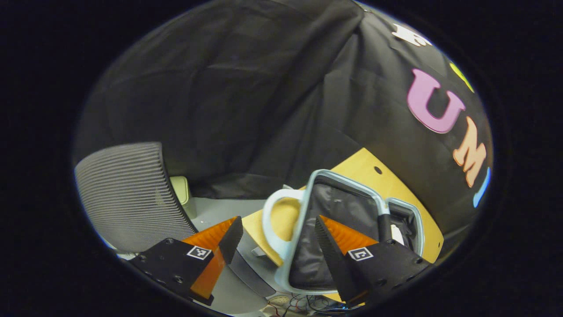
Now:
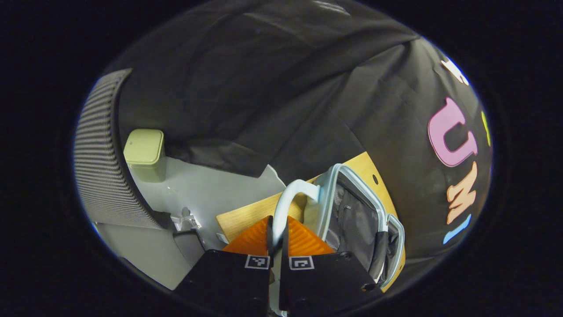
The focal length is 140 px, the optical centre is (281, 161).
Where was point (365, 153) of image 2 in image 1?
[363, 149]
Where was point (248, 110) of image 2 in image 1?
[251, 144]
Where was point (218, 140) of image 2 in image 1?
[235, 174]
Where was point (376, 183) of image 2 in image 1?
[380, 173]
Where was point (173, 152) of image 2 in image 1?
[198, 192]
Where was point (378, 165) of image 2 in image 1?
[379, 156]
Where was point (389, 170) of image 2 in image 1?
[389, 157]
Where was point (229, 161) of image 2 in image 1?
[250, 189]
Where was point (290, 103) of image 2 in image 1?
[282, 128]
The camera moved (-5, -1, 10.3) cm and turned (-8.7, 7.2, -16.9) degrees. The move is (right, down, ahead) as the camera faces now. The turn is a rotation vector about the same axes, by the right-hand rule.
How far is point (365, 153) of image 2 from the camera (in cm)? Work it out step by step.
Same point in image 1: (363, 149)
Lens distortion: too large to triangulate
Depth by eye ≈ 63.9 cm
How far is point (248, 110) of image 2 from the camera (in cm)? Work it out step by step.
Same point in image 1: (251, 144)
Lens distortion: too large to triangulate
Depth by eye ≈ 59.8 cm
